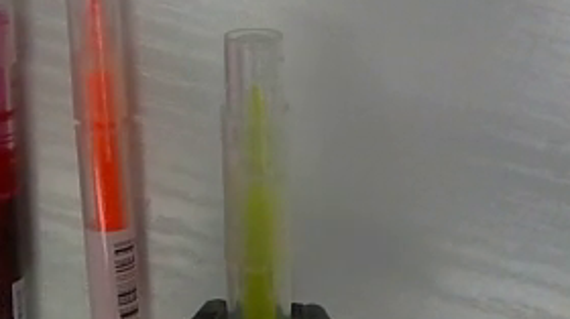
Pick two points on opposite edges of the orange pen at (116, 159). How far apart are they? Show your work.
Physical span ≈ 1.2 cm
Endpoints: (77, 163), (140, 158)
Span in pixels = √((140 - 77)² + (163 - 158)²) = 63 px
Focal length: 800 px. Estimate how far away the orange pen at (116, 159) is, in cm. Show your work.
Distance = focal length × physical span / span in pixels = 800 × 1.2 / 63 = 15.2 cm
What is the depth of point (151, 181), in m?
0.15
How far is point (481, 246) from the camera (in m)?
0.15
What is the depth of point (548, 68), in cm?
14.0
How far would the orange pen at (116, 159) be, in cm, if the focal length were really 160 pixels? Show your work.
Distance = focal length × physical span / span in pixels = 160 × 1.2 / 63 = 3.0 cm
